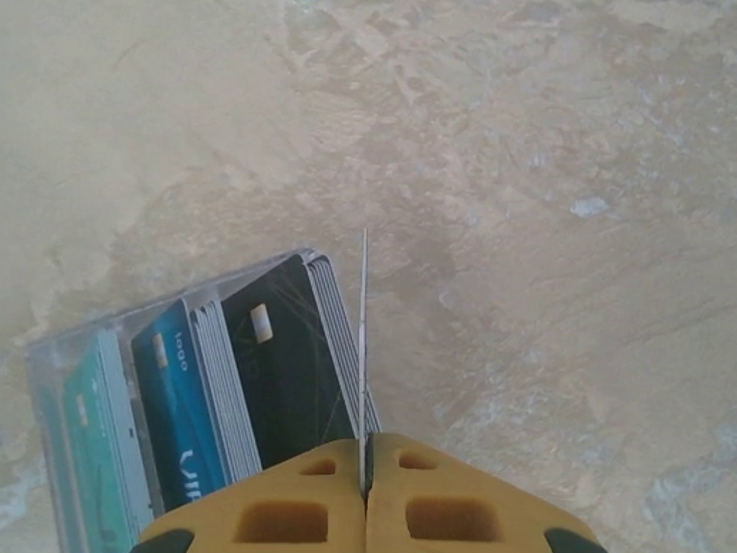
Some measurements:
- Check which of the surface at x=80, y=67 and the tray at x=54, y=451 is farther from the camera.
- the surface at x=80, y=67
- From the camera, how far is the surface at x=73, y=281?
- approx. 232 mm
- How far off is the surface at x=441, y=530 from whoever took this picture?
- approx. 75 mm
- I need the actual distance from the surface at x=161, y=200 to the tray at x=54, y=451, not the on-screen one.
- approx. 106 mm
